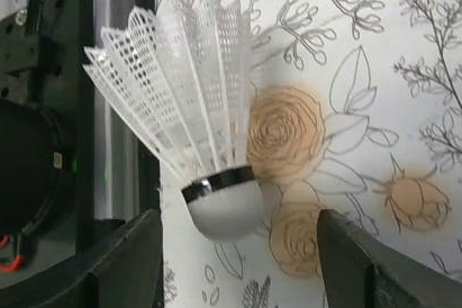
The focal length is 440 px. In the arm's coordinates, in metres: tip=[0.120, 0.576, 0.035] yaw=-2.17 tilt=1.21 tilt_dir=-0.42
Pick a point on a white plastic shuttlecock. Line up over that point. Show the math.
White plastic shuttlecock: at (171, 73)
Going straight down, the gripper lands at: (236, 222)
Offset right in the picture ≈ -0.006 m
Offset up in the picture ≈ 0.043 m
Picture right, in the arm's axes = (cos(yaw), sin(yaw)) = (cos(-2.17), sin(-2.17)) = (-0.564, -0.826)
Picture up, in the arm's axes = (-sin(yaw), cos(yaw)) = (0.826, -0.564)
Move = offset right × picture right + offset up × picture up = -0.006 × (-0.564, -0.826) + 0.043 × (0.826, -0.564) = (0.039, -0.019) m
New position = tip + move = (0.120, 0.576) + (0.039, -0.019) = (0.159, 0.557) m
Distance to move = √(0.039² + (-0.019)²) = 0.043 m
Already lined up (within 0.02 m)? 0.043 ≥ 0.02, so no
